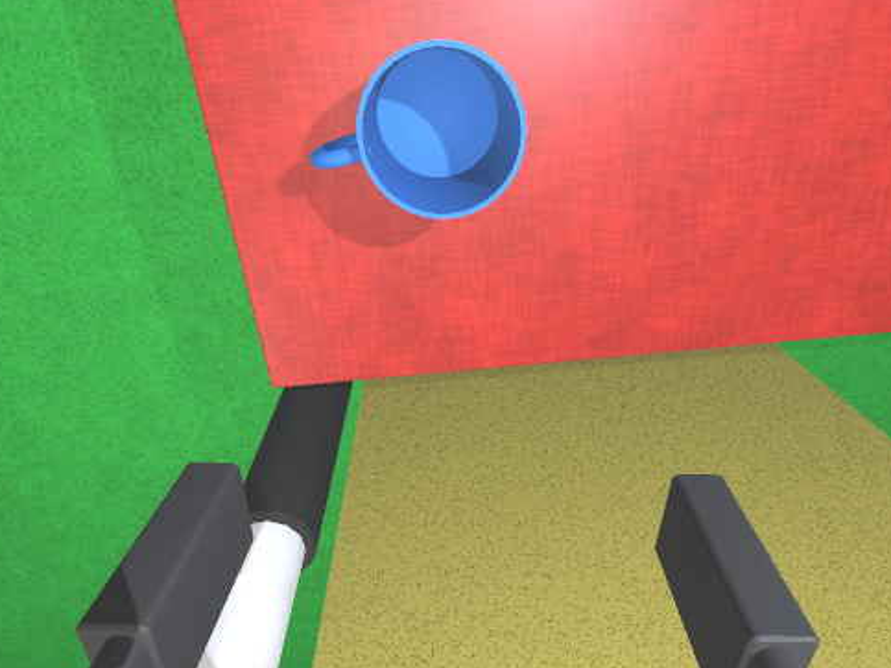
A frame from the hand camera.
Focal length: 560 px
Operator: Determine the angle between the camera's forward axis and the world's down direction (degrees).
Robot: About 26°
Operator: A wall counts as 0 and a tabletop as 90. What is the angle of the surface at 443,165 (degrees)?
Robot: About 89°
